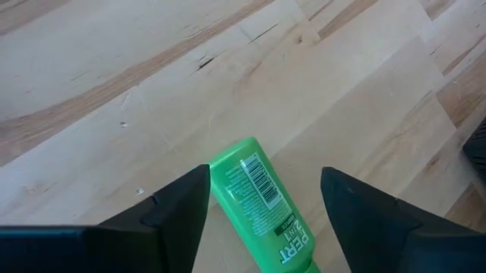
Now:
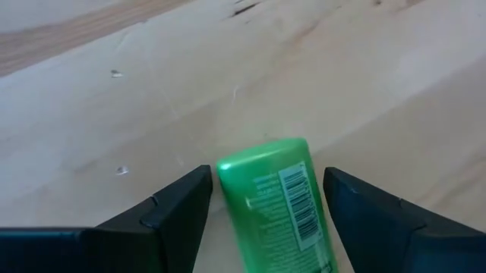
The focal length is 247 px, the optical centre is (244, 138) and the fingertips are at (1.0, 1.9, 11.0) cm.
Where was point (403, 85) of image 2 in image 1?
[327, 95]
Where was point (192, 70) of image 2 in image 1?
[177, 111]
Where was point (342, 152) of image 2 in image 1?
[292, 150]
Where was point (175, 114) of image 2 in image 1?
[170, 144]
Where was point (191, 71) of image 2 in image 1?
[177, 112]
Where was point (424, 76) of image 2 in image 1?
[340, 86]
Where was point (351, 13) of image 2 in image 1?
[283, 51]
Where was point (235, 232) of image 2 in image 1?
[225, 216]
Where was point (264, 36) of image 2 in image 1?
[223, 78]
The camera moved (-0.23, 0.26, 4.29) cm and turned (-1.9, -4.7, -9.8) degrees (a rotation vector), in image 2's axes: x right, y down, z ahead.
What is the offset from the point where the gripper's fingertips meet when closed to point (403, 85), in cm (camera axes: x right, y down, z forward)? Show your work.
Same point in image 1: (327, 95)
Lens distortion: small
With the camera's turn undone = (327, 95) rotated by (1.9, 4.7, 9.8) degrees = (358, 102)
Shift in x = 358 − 403 = -45 px
Pixels from centre = 358 − 244 = 114 px
Depth = (focal length × move right − pixels from centre × move ahead) / shift = (247 × (-0.23) − 114 × 4.29) / (-45) = (-56.81 − 489.06) / (-45) = -545.87 / (-45) = 12.1 cm
Right of the camera = (x − centre x) × depth / focal length = (403 − 244) × 12.1 / 247 = 7.8 cm
Down from the camera = (y − centre y) × depth / focal length = (85 − 138) × 12.1 / 247 = -2.6 cm
Offset = (right, down, depth) − fingertips = (7.8, -2.6, 12.1) − (1.0, 1.9, 11.0) = (6.8, -4.5, 1.1) cm
Between the fingers? no
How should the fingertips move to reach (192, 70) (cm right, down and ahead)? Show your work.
Same point in image 1: (177, 111)
Lens distortion: small
With the camera's turn undone = (177, 111) rotated by (1.9, 4.7, 9.8) degrees = (204, 94)
Shift in y = 94 − 70 = 24 px
Pixels from centre = 94 − 138 = -44 px
Depth = (focal length × move down − pixels from centre × move ahead) / shift = (247 × 0.26 − (-44) × 4.29) / 24 = (64.22 − (-188.76)) / 24 = 252.98 / 24 = 10.5 cm
Right of the camera = (x − centre x) × depth / focal length = (192 − 244) × 10.5 / 247 = -2.2 cm
Down from the camera = (y − centre y) × depth / focal length = (70 − 138) × 10.5 / 247 = -2.9 cm
Offset = (right, down, depth) − fingertips = (-2.2, -2.9, 10.5) − (1.0, 1.9, 11.0) = (-3.2, -4.8, -0.5) cm
Between the fingers? no
